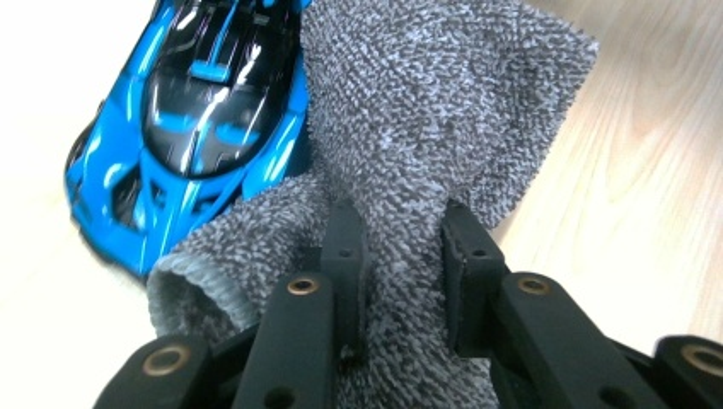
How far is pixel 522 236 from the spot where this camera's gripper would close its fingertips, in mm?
66

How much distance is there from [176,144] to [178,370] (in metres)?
0.082

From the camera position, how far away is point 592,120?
177 millimetres

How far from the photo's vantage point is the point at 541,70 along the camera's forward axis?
0.321 feet

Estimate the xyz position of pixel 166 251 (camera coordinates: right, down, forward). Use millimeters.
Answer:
(-58, 14, 109)

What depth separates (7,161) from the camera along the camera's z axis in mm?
131

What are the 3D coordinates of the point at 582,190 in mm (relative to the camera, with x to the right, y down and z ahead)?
(97, -7, 162)

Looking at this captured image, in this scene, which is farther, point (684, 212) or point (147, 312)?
point (684, 212)

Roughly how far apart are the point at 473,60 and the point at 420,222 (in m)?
0.046

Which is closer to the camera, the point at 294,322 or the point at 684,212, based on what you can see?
the point at 294,322

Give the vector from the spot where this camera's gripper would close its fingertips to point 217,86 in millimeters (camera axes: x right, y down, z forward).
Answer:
(-55, -45, 3)

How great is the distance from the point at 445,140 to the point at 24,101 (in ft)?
0.517

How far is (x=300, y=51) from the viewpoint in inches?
5.31

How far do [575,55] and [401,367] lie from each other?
9.1 centimetres

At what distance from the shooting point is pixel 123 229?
4.30 inches

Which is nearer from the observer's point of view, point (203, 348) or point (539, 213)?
point (203, 348)

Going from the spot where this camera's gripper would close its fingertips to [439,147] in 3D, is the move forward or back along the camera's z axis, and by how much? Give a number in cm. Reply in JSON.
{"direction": "back", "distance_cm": 2.3}

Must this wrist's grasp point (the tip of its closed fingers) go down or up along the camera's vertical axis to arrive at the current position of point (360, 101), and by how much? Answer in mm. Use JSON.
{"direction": "up", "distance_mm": 33}

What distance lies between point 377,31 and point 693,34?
224mm

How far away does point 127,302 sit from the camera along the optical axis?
0.395ft

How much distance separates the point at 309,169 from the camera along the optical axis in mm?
119

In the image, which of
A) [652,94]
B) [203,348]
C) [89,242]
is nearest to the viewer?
[203,348]

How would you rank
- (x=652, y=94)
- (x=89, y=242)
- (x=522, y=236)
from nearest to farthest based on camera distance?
1. (x=89, y=242)
2. (x=522, y=236)
3. (x=652, y=94)

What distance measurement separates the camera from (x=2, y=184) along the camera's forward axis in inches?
5.02

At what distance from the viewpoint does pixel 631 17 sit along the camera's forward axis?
20.7 centimetres

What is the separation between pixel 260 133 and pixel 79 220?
59mm

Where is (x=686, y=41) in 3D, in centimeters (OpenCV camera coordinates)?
(18.2, -9.2, 20.6)
